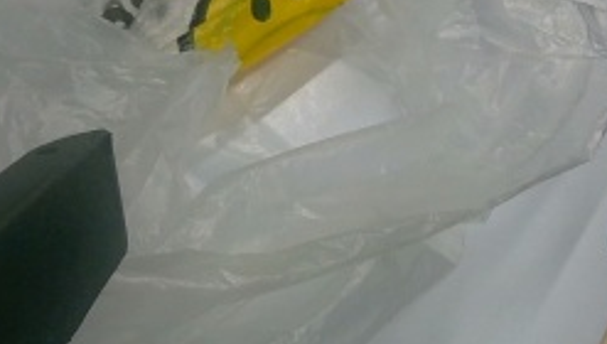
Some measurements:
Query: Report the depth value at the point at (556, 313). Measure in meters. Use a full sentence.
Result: The point at (556, 313) is at a depth of 0.222 m.
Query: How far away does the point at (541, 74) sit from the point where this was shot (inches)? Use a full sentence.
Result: The camera is separated from the point at (541, 74) by 8.6 in.
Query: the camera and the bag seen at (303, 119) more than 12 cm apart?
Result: Yep.
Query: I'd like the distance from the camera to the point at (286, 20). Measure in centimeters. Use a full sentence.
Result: Looking through the camera, the point at (286, 20) is about 23.3 cm away.
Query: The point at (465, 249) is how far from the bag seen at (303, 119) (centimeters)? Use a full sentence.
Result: The distance from the bag seen at (303, 119) to the point at (465, 249) is 9.2 cm.
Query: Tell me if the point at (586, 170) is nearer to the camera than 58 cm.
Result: Yep.
